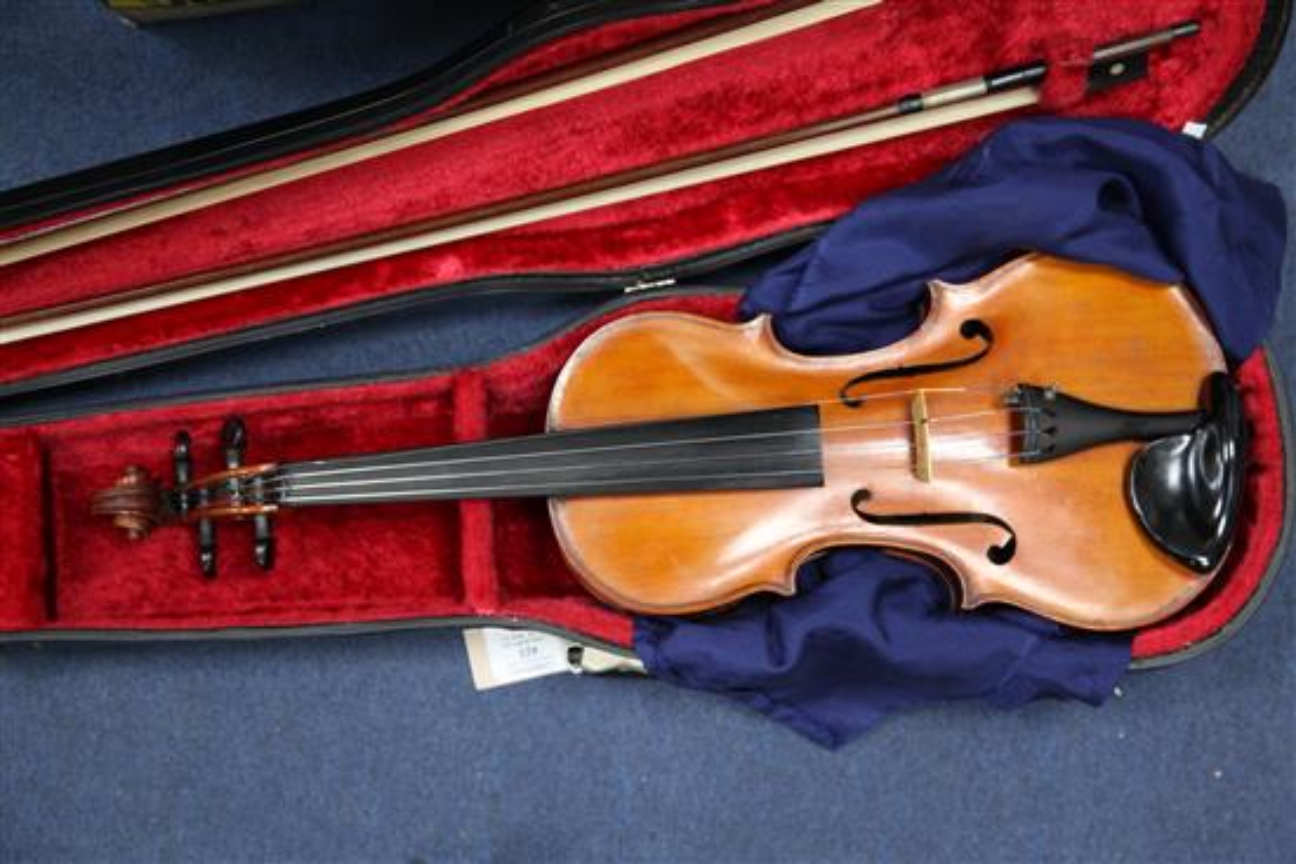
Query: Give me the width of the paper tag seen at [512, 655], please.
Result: 3.2 centimeters.
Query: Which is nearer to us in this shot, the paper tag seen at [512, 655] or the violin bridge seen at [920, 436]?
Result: The violin bridge.
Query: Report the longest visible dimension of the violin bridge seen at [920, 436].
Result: 4.5 centimeters.
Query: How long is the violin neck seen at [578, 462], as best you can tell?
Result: 27.4 centimeters.
